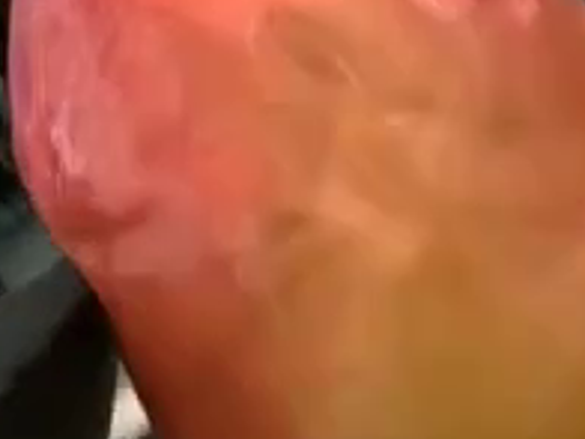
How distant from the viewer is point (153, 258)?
80 mm

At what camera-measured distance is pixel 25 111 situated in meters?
0.093

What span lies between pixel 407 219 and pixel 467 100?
1.0 centimetres

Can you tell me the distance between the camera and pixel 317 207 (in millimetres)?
73

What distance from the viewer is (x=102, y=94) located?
82mm

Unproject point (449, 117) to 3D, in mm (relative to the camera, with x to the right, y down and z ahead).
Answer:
(12, -8, 73)

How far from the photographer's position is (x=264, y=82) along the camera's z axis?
0.075 meters

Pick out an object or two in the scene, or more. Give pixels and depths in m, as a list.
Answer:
- red-orange mango (350, 177): 0.073 m

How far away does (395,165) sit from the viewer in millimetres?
72

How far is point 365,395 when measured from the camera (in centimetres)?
7.2

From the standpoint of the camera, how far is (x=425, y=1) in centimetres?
7.5

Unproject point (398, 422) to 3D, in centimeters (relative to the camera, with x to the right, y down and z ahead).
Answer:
(0.8, 1.4, 7.1)

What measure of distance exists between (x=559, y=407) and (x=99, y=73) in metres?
0.046
